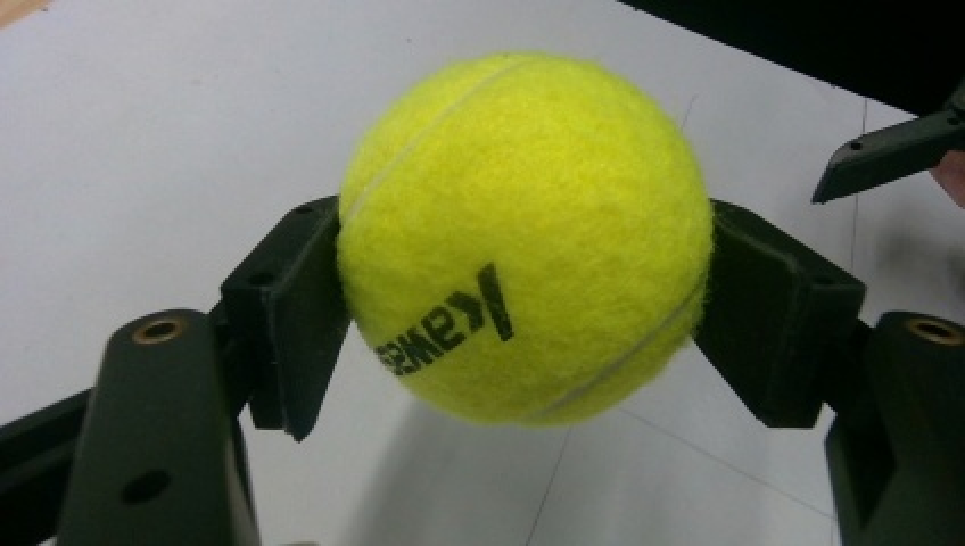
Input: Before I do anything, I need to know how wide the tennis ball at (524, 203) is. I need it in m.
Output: ~0.066 m.
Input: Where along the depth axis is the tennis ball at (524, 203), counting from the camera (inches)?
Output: ~2.9 in.
